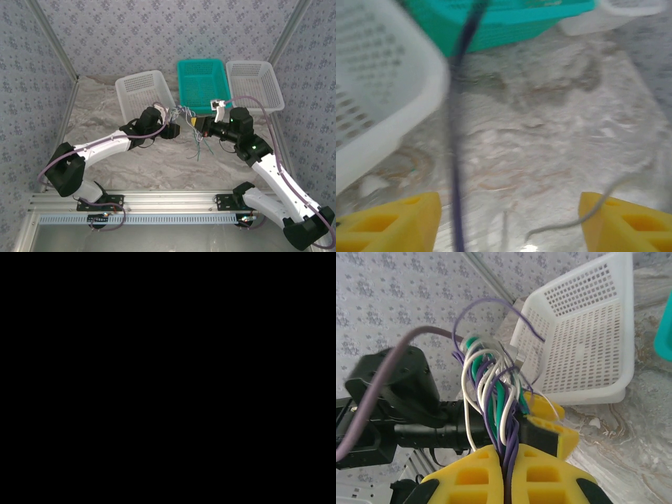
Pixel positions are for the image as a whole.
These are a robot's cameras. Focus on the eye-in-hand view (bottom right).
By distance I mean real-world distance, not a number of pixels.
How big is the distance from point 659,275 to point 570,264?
0.821 feet

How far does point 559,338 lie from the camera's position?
55.0 centimetres

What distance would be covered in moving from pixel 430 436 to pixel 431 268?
2.285 ft

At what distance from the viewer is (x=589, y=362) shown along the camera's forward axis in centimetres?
44.4

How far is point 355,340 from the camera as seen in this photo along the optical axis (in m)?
0.616

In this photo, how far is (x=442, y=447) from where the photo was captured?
228 mm

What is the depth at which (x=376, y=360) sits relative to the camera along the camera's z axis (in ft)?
0.619

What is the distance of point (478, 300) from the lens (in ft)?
2.768

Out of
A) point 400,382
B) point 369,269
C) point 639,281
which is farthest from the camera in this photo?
point 369,269

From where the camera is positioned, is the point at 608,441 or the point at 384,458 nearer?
the point at 384,458

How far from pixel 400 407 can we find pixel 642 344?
427 millimetres

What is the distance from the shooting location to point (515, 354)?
0.203 metres

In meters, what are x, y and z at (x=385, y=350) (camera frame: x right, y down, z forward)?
(-0.118, -0.027, 0.201)

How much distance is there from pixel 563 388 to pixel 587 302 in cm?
24.5

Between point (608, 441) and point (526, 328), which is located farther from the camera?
point (526, 328)

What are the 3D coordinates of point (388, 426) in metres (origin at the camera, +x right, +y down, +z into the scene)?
(-0.120, 0.050, 0.210)

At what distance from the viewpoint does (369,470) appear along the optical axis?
26.88 inches
